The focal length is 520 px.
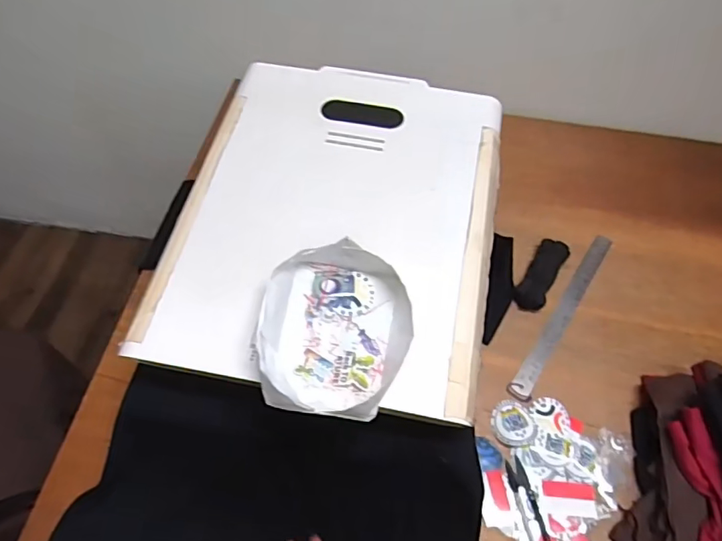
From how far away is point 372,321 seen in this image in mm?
603

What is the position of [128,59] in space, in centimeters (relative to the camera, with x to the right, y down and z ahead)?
(-94.1, -85.7, 212.1)

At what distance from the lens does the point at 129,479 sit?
0.640 m

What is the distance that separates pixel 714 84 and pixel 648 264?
67.5 cm

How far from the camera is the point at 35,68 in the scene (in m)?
1.948

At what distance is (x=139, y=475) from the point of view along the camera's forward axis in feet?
2.112

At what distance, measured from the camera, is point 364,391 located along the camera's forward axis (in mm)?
566

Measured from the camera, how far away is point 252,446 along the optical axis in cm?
70.2

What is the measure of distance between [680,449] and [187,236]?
0.666 meters

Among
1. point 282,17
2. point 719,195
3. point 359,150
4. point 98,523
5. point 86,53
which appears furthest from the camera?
point 282,17

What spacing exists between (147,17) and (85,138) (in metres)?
0.550

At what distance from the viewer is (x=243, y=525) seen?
0.673 m

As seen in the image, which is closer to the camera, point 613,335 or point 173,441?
point 173,441

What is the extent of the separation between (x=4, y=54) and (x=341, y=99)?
1.744 m

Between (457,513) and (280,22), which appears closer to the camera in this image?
(457,513)

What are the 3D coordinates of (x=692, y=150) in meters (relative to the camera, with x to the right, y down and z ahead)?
(0.650, -0.236, 1.026)

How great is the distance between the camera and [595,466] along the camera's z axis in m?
0.680

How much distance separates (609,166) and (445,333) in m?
0.609

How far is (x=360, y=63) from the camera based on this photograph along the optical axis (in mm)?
2535

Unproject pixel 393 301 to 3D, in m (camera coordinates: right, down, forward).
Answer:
(0.038, 0.037, 0.614)

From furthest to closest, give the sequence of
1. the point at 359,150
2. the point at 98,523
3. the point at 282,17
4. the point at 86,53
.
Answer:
the point at 282,17 > the point at 86,53 > the point at 359,150 > the point at 98,523

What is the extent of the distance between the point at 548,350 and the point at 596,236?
23.8 cm

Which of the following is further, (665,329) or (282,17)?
(282,17)
